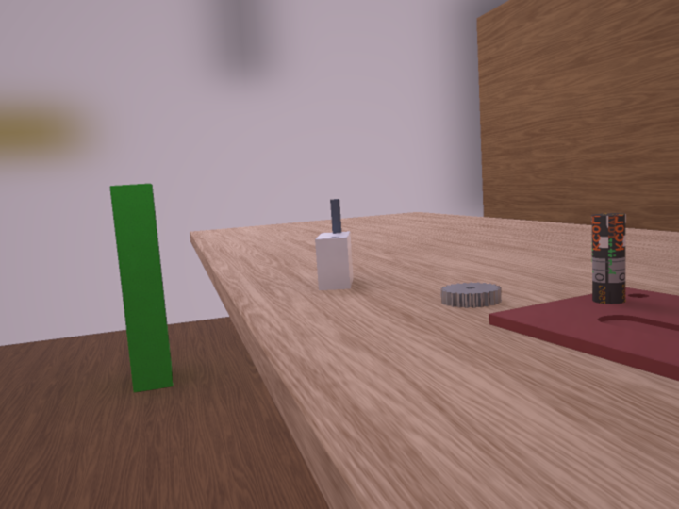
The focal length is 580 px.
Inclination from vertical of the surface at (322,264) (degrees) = 0°
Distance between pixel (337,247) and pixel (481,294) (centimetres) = 16.7 centimetres
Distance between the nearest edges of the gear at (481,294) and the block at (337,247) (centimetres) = 11.2 centimetres
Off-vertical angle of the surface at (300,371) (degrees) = 90°
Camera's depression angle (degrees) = 7°
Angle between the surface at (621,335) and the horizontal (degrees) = 0°
